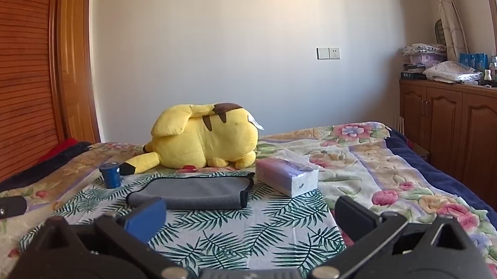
1. If the pink tissue pack were turned to face the small blue cylinder at [108, 170], would it be facing to the right or left in the photo? Format: JSON
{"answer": "left"}
2. To shove the small blue cylinder at [108, 170] toward the middle of the image, which side of it do you press on, left or right? Format: JSON
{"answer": "left"}
